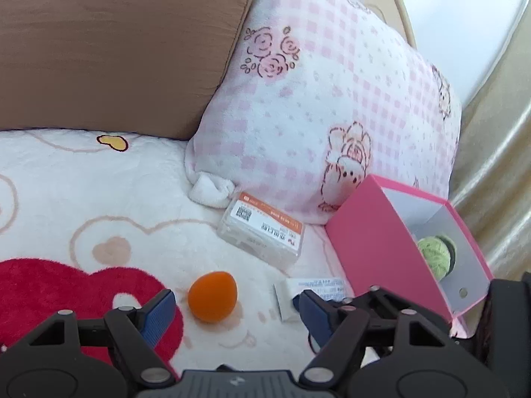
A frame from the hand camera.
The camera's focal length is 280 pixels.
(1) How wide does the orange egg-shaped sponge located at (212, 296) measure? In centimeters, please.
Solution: 4.4
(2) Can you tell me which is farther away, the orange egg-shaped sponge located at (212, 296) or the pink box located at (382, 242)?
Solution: pink box
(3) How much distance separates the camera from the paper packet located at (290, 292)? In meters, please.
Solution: 0.265
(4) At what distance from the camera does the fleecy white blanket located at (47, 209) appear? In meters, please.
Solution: 0.215
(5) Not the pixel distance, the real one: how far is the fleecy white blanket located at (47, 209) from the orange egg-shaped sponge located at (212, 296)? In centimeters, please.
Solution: 17.2
